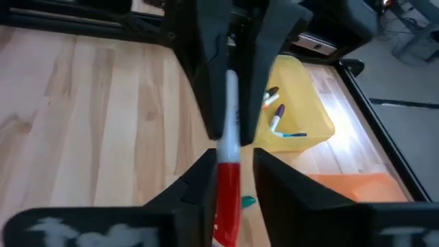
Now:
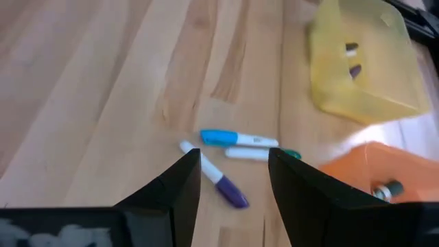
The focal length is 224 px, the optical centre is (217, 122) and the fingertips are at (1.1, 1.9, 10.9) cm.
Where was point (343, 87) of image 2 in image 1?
[269, 138]
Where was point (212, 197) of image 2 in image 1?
out of view
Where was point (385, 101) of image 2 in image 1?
[302, 139]
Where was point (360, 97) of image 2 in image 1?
[283, 141]
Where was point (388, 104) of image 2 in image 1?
[305, 139]
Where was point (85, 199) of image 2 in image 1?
out of view
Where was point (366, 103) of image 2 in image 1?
[289, 142]
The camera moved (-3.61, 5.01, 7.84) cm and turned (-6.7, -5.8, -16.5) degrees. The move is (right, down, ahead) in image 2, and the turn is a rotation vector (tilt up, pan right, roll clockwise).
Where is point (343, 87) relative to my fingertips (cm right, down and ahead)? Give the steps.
In image 1: (269, 138)
Lens distortion: small
Without the rotation = (269, 138) rotated by (6.7, 5.8, 16.5) degrees = (290, 130)
Parallax in x = 290 - 343 = -53 px
Pixels from centre = 290 - 217 = 73 px
Depth = (focal length · move right - pixels from centre · move ahead) / parallax = (224 · (-3.61) - 73 · 7.84) / (-53) = (-808.64 - 572.32) / (-53) = -1380.96 / (-53) = 26.1 cm
Right of the camera ≈ 14.9 cm
Down from the camera ≈ -4.1 cm
Offset = (right, down, depth) - fingertips = (14.9, -4.1, 26.1) - (1.1, 1.9, 10.9) = (13.8, -6.0, 15.2) cm
Is that point where the fingertips would close? no
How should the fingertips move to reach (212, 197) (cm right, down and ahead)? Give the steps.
In image 1: out of view, so can't triangulate
Depth by eye ≈ 21.0 cm
Right of the camera = (x - centre x) · depth / focal length = (212 - 217) · 21.0 / 224 = -0.5 cm
Down from the camera = (y - centre y) · depth / focal length = (197 - 122) · 21.0 / 224 = 7.0 cm
Offset = (right, down, depth) - fingertips = (-0.5, 7.0, 21.0) - (1.1, 1.9, 10.9) = (-1.6, 5.1, 10.1) cm
Is that point where the fingertips would close? no
